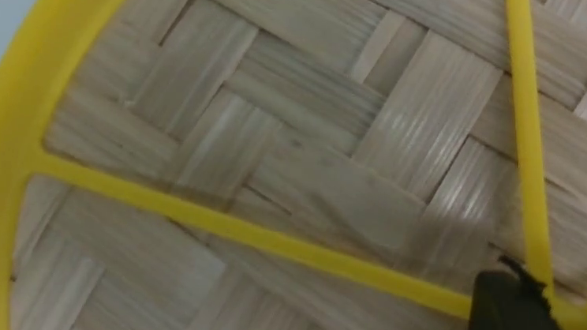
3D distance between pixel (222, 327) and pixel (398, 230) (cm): 3.4
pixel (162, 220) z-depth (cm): 12.7
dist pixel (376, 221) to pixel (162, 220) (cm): 3.8
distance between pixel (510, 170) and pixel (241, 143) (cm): 4.6
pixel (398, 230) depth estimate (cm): 11.9
